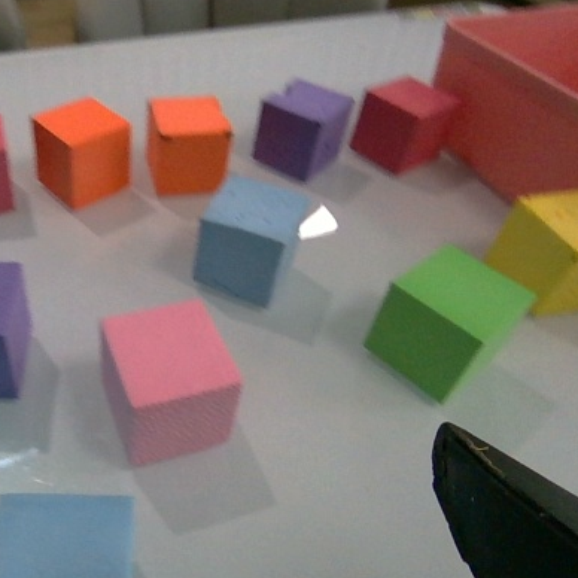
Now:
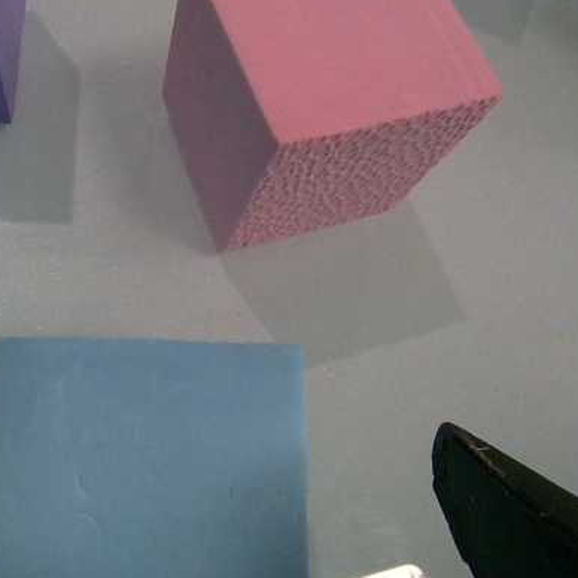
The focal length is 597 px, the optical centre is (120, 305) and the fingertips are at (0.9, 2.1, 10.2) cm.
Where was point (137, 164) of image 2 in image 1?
[88, 419]
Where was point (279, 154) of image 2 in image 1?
[136, 413]
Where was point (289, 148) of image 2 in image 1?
[139, 409]
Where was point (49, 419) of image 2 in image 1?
[14, 530]
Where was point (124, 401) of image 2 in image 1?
[48, 524]
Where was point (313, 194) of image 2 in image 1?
[168, 432]
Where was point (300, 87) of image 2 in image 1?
[144, 381]
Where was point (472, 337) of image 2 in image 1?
[281, 514]
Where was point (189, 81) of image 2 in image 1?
[107, 376]
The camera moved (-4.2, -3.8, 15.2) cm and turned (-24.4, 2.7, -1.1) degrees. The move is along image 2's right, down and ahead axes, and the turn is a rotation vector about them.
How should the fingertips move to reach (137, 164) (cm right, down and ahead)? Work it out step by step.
Same point in image 1: (88, 419)
Lens distortion: small
Without the rotation = (88, 419) rotated by (24.4, -2.7, 1.1) degrees = (59, 160)
Parallax in x = 59 - 137 = -78 px
Pixels from centre = 59 - 120 = -61 px
Depth = (focal length · move right - pixels from centre · move ahead) / parallax = (597 · (-4.2) - (-61) · 15.2) / (-78) = (-2507.4 - (-927.2)) / (-78) = -1580.2 / (-78) = 20.3 cm
Right of the camera = (x - centre x) · depth / focal length = (137 - 120) · 20.3 / 597 = 0.6 cm
Down from the camera = (y - centre y) · depth / focal length = (164 - 305) · 20.3 / 597 = -4.8 cm
Offset = (right, down, depth) - fingertips = (0.6, -4.8, 20.3) - (0.9, 2.1, 10.2) = (-0.3, -6.9, 10.1) cm
Would closing now pinch that exact spot? no
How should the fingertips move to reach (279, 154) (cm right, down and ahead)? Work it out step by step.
Same point in image 1: (136, 413)
Lens distortion: small
Without the rotation = (136, 413) rotated by (24.4, -2.7, 1.1) degrees = (108, 155)
Parallax in x = 108 - 279 = -171 px
Pixels from centre = 108 - 120 = -12 px
Depth = (focal length · move right - pixels from centre · move ahead) / parallax = (597 · (-4.2) - (-12) · 15.2) / (-171) = (-2507.4 - (-182.4)) / (-171) = -2325 / (-171) = 13.6 cm
Right of the camera = (x - centre x) · depth / focal length = (279 - 120) · 13.6 / 597 = 3.6 cm
Down from the camera = (y - centre y) · depth / focal length = (154 - 305) · 13.6 / 597 = -3.4 cm
Offset = (right, down, depth) - fingertips = (3.6, -3.4, 13.6) - (0.9, 2.1, 10.2) = (2.7, -5.5, 3.4) cm
Would closing now pinch that exact spot? no
